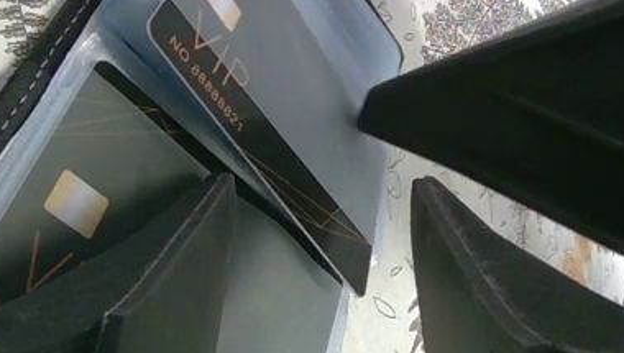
From the lens, the surface at x=261, y=13 is about 6.5 inches away.
As the crow flies, the surface at x=513, y=137 to the surface at x=317, y=243 is 2.2 inches.
Checking the surface at x=165, y=202 against the surface at x=327, y=158, the one with less depth is the surface at x=165, y=202.
Along the camera's viewing axis, the surface at x=513, y=137 is 7.1 inches out.
